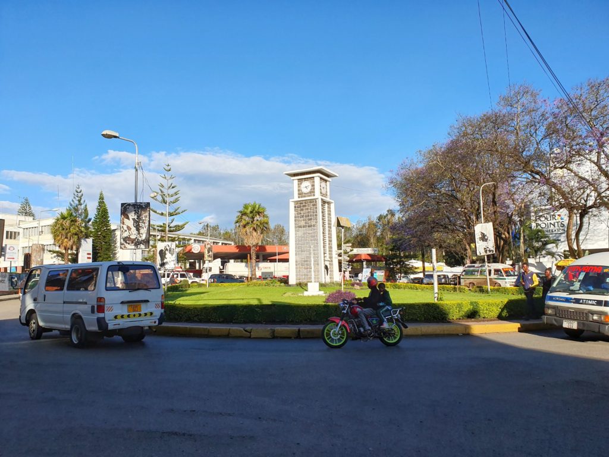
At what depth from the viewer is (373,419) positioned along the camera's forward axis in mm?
4777

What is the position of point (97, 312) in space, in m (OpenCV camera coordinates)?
(-4.37, 1.77, 9.52)

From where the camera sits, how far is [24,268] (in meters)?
50.6

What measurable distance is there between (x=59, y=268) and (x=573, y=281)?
12.7m

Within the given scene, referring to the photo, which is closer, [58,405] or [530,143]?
[58,405]

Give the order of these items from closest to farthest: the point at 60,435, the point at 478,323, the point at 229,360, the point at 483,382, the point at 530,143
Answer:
the point at 60,435 < the point at 483,382 < the point at 229,360 < the point at 478,323 < the point at 530,143

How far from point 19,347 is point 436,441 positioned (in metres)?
9.61

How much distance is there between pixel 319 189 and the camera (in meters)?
36.9

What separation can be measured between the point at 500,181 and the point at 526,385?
1152 inches

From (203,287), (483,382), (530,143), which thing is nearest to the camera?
(483,382)

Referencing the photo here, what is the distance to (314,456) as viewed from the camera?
3.84m

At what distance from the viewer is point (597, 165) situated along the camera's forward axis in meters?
25.5

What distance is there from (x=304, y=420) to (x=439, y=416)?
147cm

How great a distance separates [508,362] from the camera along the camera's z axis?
7.80 metres

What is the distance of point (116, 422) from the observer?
4.73m

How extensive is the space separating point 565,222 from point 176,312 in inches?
1993

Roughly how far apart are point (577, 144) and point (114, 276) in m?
27.3

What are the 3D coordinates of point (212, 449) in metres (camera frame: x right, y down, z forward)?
(-0.82, 1.96, 3.99)

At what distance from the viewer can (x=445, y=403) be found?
5.35m

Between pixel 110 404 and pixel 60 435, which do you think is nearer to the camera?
pixel 60 435

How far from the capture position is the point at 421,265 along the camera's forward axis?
2584 inches

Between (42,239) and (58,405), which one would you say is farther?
(42,239)

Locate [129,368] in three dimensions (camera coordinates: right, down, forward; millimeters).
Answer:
(-2922, 2344, 7531)
